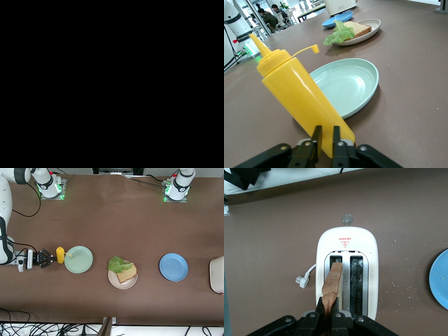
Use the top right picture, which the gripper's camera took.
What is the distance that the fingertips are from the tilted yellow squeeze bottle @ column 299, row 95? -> About 5.9 cm
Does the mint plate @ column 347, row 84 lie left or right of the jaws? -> Right
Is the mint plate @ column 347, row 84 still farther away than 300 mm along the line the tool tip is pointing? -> No
